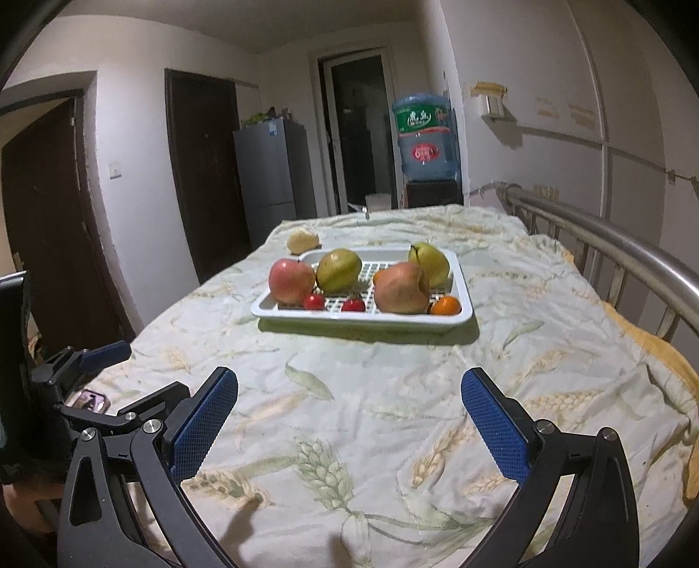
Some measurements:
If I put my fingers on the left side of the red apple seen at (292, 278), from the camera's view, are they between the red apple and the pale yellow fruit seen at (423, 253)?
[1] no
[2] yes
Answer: [1]
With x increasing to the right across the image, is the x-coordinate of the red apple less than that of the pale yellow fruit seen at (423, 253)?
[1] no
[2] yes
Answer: [2]
